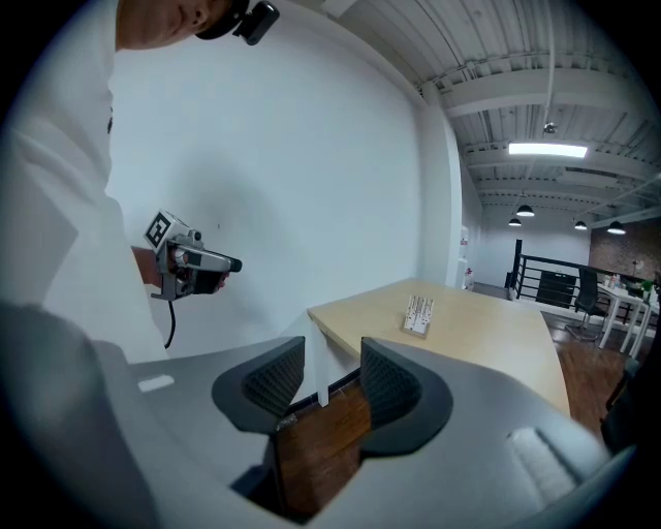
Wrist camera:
Can you tell how much farther the camera is from the card holder near (417, 312) than from the surface at (255, 370)? (Unit: centimeters) Tell me briefly.
Answer: Close to 45.7 centimeters.
Can you tell how much farther the camera is from the surface at (388, 268) than from the surface at (233, 137)? (Unit: centimeters) Tell me briefly.
Answer: Close to 60.4 centimeters.
Can you tell how much farther the camera is from the surface at (459, 203) than from the surface at (234, 145)? (Unit: centimeters) Tell me briefly.
Answer: Close to 81.8 centimeters.
Find the distance between the surface at (432, 284) and the camera. (Unit: centimeters) Tell me briefly.
Answer: 107.2 centimeters from the camera.
what is distance of the surface at (193, 194) to the camera
(Unit: centimeters) Tell me briefly.
Answer: Roughly 41.9 centimeters.
I need the actual distance from the card holder near (417, 312) to the surface at (233, 137), not the on-screen one. (Unit: centimeters) Tell me briefly.
Answer: roughly 96.9 centimeters
